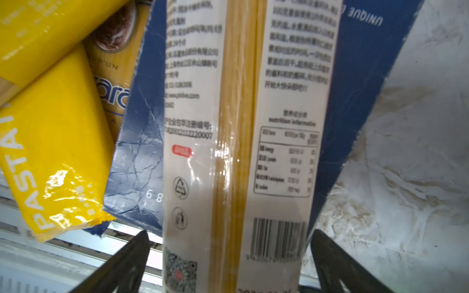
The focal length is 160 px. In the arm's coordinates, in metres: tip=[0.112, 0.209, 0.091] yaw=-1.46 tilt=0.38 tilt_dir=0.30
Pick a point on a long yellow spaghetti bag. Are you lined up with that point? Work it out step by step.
Long yellow spaghetti bag: pixel (57, 145)
Where the gripper would land: (237, 188)
Offset right in the image ≈ -0.133 m
Offset up in the image ≈ 0.046 m
Image right, in the arm's axes = (cos(yaw), sin(yaw)) = (cos(-1.46), sin(-1.46)) = (0.111, -0.994)
Image up, in the arm's axes = (-sin(yaw), cos(yaw)) = (0.994, 0.111)
Move = offset right * image right + offset up * image up = -0.133 * (0.111, -0.994) + 0.046 * (0.994, 0.111) = (0.031, 0.137) m
Goal = tip + move = (0.112, 0.209) + (0.031, 0.137) = (0.143, 0.346) m
Distance to move = sqrt(0.031^2 + 0.137^2) = 0.140 m
Lined up (within 0.02 m)? 0.140 >= 0.02, so no
